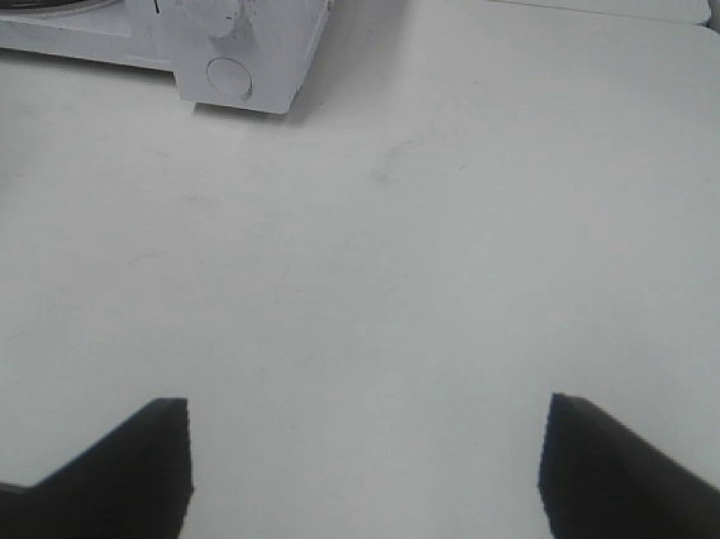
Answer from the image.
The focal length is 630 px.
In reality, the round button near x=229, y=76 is 1.4 inches wide.
